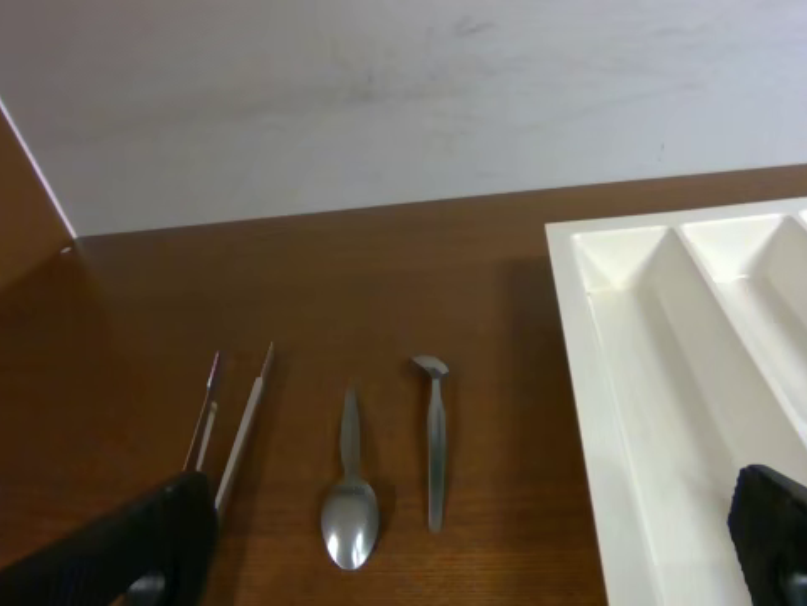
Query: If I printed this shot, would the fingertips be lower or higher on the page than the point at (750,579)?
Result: higher
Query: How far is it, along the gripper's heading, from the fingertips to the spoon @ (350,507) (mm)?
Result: ~123 millimetres
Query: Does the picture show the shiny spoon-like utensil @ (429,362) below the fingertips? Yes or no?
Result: no
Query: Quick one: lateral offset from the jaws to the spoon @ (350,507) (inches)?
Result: left 2.4 inches
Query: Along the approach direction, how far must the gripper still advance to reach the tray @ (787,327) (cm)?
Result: ~25.3 centimetres
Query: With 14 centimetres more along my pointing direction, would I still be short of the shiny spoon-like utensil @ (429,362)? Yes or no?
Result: yes
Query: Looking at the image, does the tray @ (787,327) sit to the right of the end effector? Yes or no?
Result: yes
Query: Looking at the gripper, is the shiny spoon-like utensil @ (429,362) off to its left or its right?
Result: left
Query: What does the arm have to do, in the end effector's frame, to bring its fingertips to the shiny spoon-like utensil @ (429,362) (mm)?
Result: left 33 millimetres; down 128 millimetres; forward 248 millimetres
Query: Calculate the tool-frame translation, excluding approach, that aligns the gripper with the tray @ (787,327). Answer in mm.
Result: right 210 millimetres; down 103 millimetres
